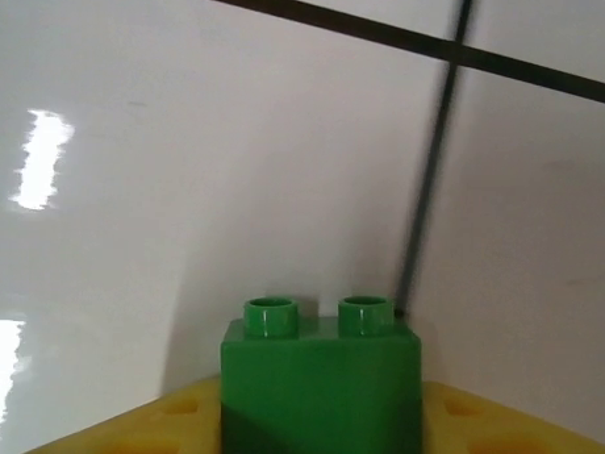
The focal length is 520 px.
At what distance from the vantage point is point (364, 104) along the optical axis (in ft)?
0.32

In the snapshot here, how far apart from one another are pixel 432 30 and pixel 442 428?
0.228 ft

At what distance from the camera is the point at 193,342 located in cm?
9.5

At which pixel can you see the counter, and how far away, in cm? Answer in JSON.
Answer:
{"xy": [155, 165], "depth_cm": 9.3}

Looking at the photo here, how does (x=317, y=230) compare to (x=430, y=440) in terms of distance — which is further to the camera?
(x=317, y=230)

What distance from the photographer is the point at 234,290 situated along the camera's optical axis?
9.5 cm

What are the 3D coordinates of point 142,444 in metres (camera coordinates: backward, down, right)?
(-0.069, 0.029, -0.021)

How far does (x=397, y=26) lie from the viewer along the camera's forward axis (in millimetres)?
96

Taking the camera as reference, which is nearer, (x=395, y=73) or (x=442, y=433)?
(x=442, y=433)

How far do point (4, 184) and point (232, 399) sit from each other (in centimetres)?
5.5

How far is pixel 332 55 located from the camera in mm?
95

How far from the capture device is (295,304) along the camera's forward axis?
0.08m

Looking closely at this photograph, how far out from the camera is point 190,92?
9.3 centimetres

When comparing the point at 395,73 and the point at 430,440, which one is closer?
the point at 430,440

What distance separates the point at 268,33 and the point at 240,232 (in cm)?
3.7

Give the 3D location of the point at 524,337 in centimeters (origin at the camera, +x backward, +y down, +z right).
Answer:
(-10.0, 2.1, 4.3)

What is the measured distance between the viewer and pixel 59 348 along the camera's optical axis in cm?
9.3

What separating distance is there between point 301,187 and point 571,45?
60 millimetres
